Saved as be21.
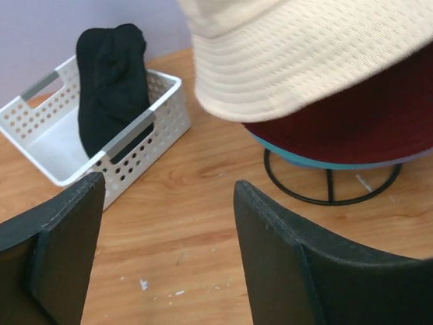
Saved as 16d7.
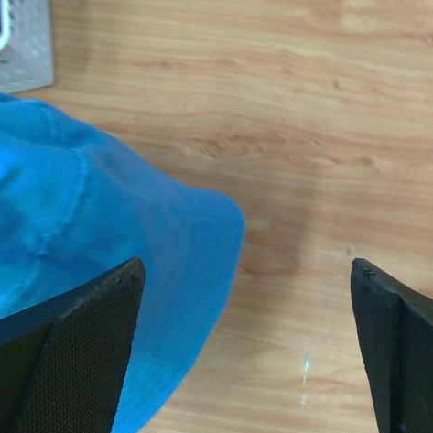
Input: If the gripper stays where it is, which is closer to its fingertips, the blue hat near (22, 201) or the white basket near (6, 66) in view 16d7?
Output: blue hat
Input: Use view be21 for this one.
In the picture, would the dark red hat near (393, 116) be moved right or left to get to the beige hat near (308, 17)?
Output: left
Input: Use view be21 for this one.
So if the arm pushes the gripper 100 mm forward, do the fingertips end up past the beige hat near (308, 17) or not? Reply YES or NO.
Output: YES.
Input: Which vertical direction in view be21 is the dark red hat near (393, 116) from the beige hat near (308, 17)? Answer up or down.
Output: down
